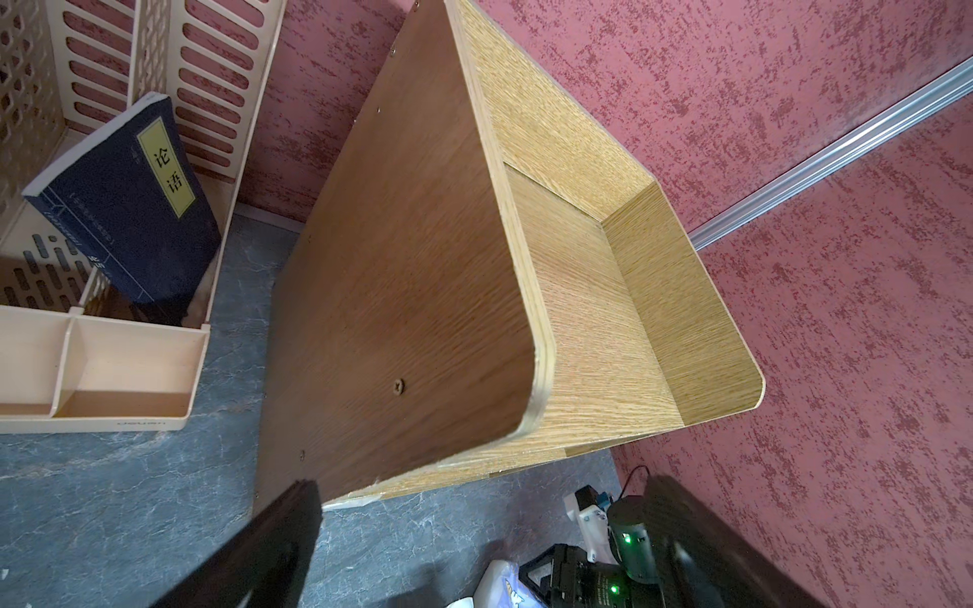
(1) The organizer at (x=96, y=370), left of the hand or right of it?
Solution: left
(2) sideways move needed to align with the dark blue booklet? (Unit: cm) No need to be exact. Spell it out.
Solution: left by thirty centimetres
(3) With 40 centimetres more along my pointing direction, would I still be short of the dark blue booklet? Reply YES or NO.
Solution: NO
